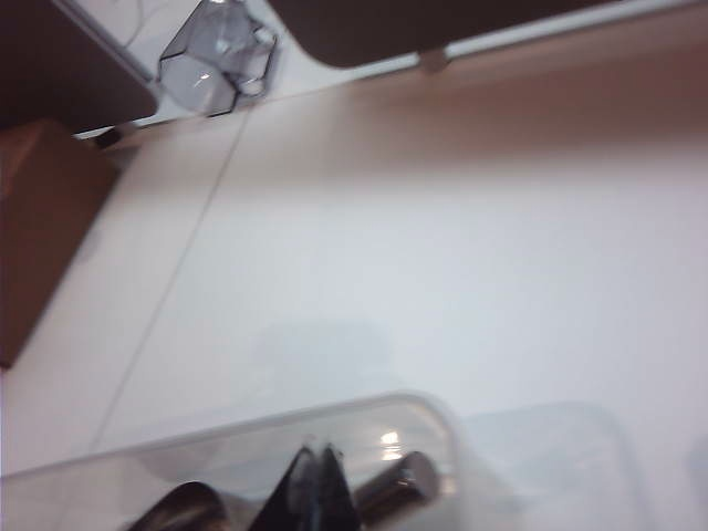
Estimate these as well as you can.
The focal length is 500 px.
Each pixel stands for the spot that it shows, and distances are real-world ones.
distance from the spot at x=502, y=154 to the spot at x=9, y=489 is roughly 47 cm
Of the two, the spot at x=9, y=489 and the spot at x=276, y=501, the one nearest the camera is the spot at x=276, y=501.
Of the two, the spot at x=506, y=441 and the spot at x=362, y=20, the farther is the spot at x=362, y=20.
